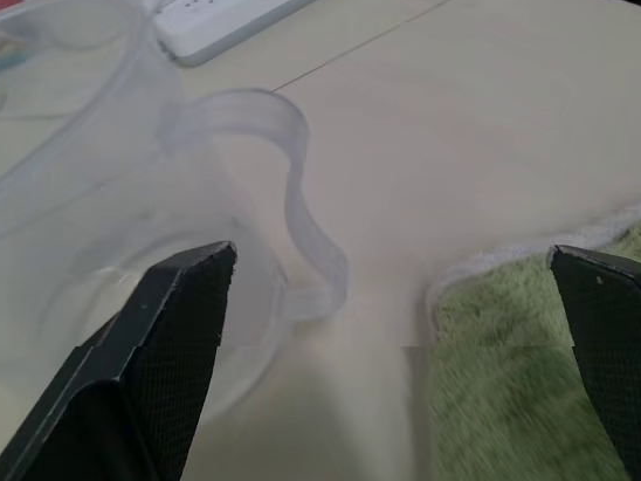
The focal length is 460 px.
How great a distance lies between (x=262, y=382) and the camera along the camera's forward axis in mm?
149

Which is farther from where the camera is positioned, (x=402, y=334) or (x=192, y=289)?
(x=402, y=334)

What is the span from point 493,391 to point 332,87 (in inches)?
7.44

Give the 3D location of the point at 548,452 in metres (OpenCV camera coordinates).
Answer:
(0.046, 0.043, 0.093)

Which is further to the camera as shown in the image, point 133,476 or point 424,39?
point 424,39

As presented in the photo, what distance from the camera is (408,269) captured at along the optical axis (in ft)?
0.519

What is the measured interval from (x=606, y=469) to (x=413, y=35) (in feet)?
0.789

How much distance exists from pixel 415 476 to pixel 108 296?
0.424 feet

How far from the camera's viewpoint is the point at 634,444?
7.1cm

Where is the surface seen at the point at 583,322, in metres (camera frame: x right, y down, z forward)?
(0.049, 0.015, 0.086)

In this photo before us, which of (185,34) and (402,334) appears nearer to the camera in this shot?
(402,334)

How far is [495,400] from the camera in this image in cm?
10.5

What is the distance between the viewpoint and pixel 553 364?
10.2 centimetres

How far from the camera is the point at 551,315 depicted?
0.110 metres

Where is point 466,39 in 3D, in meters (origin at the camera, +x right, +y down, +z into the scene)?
(0.081, -0.112, 0.250)

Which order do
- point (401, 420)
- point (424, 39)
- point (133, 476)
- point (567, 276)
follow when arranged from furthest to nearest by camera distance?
point (424, 39)
point (401, 420)
point (567, 276)
point (133, 476)

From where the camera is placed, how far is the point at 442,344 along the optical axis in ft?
0.425

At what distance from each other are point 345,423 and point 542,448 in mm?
56

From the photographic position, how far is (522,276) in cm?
12.6

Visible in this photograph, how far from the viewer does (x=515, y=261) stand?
13.9 cm

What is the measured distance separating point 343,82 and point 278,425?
0.182m

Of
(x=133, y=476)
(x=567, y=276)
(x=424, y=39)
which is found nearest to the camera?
(x=133, y=476)

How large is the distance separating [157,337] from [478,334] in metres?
0.084
